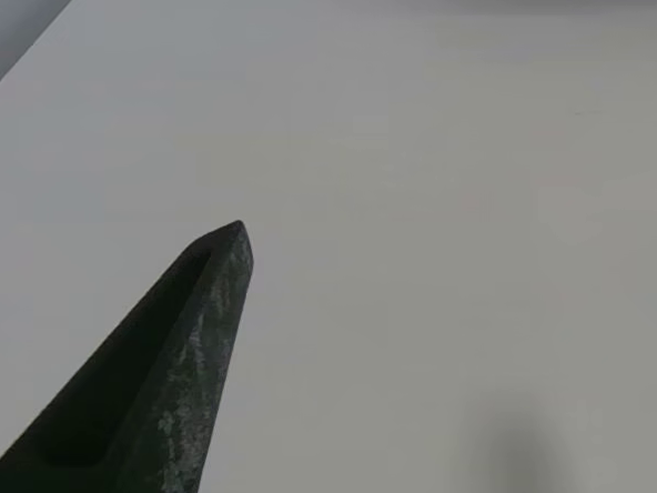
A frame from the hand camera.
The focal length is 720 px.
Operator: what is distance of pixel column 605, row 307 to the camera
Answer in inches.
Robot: About 8.6 in
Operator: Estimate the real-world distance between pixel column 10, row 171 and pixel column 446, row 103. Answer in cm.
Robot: About 18.1 cm
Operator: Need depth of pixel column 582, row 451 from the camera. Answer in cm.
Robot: About 18.2 cm
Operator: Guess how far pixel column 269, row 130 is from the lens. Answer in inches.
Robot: About 12.4 in
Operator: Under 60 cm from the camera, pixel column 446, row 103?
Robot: Yes
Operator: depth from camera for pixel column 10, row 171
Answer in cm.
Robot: About 31.5 cm
